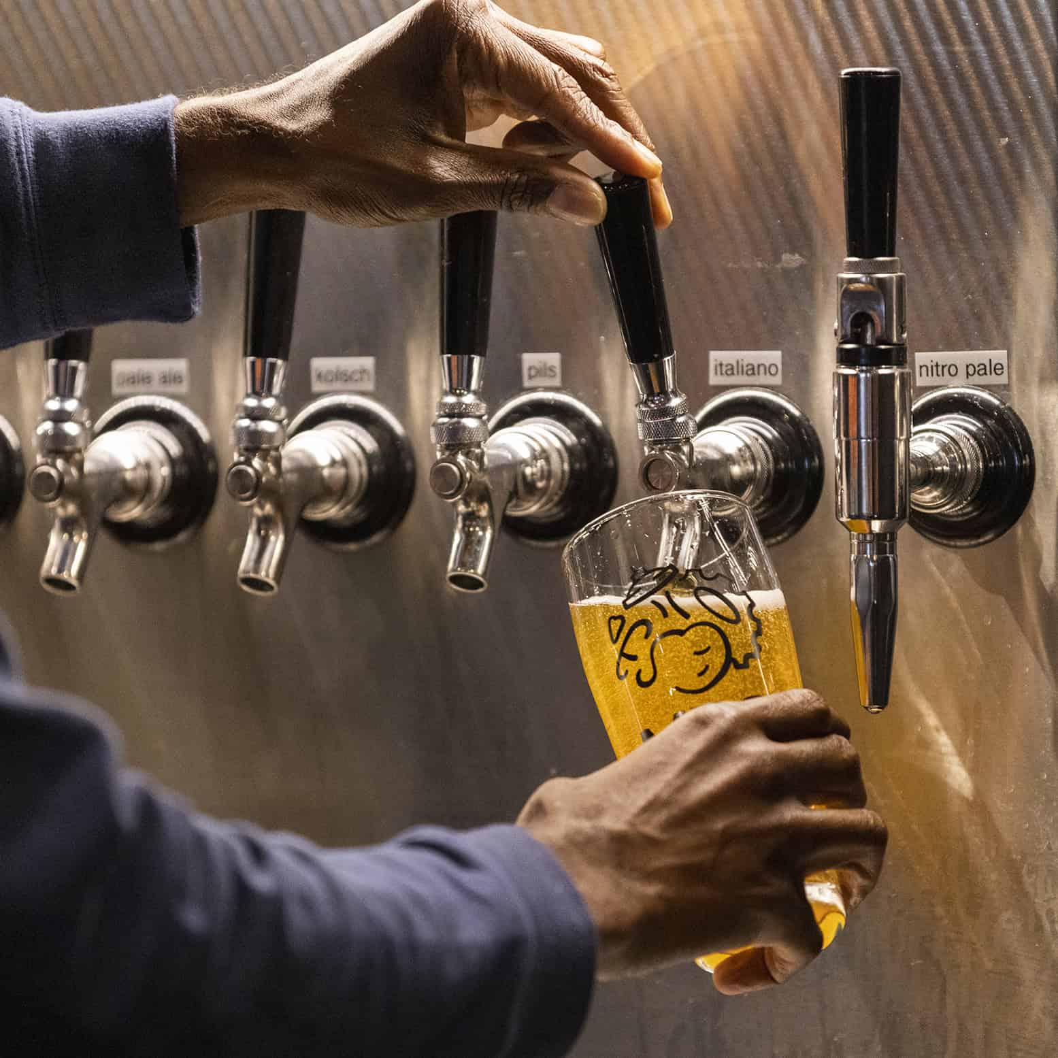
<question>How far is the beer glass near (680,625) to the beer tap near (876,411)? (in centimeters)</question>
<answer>They're about 10.8 centimeters apart.</answer>
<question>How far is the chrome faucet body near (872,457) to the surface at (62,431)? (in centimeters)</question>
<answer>They're about 38.1 centimeters apart.</answer>
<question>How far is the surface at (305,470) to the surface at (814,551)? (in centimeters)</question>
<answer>They're about 22.5 centimeters apart.</answer>
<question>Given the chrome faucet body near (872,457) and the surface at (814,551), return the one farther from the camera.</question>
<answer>It's the surface at (814,551).</answer>
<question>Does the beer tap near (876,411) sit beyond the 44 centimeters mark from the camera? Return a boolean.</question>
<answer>true</answer>
